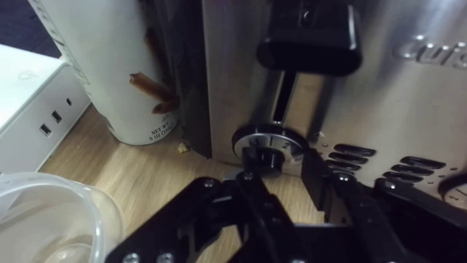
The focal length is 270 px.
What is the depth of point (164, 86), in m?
0.196
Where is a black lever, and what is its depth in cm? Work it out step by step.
Position in the image: (310, 40)
Edges: (267, 30), (360, 41)
Apparent span = sqrt((360 - 267)^2 + (41 - 30)^2) = 94 px
Physical span ≈ 2.9 cm
Depth = focal length * physical span / apparent span = 270 * 2.9 / 94 = 8.3 cm
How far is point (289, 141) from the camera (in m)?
0.157
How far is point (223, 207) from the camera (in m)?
0.117
